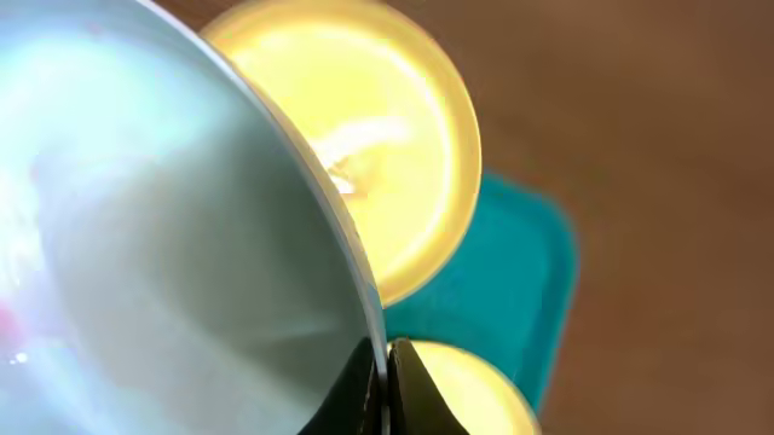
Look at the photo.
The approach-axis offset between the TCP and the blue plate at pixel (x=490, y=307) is 153mm.
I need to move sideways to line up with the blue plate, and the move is 74mm right.
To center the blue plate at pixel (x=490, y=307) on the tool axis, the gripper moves 74mm right and 102mm down.
